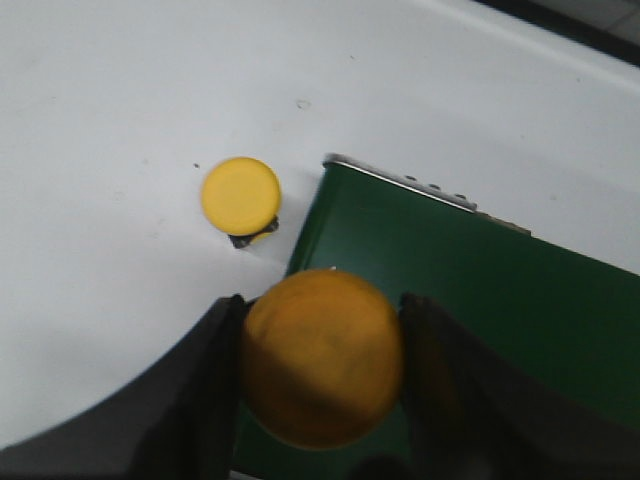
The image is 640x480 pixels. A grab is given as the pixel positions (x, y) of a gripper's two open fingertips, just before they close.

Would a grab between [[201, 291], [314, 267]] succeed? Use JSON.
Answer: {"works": false, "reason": "misses"}

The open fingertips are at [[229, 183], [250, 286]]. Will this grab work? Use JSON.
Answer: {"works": false, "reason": "finger_hits_object"}

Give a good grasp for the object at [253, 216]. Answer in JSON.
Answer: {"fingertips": [[186, 216], [297, 194]]}

